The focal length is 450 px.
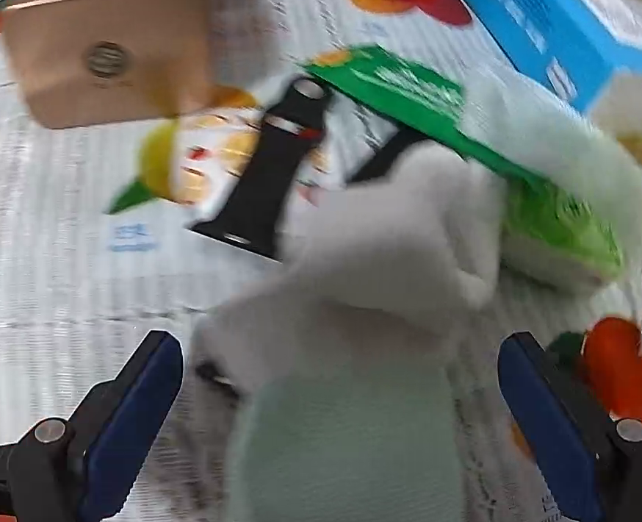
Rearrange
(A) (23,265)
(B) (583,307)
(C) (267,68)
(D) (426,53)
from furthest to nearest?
(D) (426,53) > (C) (267,68) > (B) (583,307) > (A) (23,265)

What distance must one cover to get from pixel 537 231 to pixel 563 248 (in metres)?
0.012

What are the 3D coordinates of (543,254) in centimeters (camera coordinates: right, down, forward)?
(7.9, -0.1, 14.7)

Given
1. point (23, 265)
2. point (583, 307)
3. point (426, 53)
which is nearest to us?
point (23, 265)

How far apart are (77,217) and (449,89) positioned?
0.167m

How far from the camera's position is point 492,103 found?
14.5cm

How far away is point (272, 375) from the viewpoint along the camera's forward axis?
10.7cm

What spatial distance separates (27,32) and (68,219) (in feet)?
0.226

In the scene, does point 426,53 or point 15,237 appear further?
point 426,53

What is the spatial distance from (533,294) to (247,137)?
0.128m

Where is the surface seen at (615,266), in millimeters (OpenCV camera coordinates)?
(110, 5, 143)

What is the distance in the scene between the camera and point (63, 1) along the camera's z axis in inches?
4.44

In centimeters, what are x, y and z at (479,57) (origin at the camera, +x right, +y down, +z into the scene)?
(9.1, -11.5, 22.8)

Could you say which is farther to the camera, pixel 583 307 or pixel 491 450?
pixel 583 307

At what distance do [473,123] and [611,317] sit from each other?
10.3 centimetres

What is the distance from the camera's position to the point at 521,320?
6.14 inches

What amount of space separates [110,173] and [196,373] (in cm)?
8.2

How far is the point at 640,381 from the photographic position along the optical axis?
0.149 m

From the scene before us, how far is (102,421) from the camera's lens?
72 mm

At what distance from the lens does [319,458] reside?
0.098 meters

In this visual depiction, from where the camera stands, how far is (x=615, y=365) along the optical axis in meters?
0.151

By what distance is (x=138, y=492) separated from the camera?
0.112 metres

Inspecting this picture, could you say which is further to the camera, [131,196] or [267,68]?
[267,68]
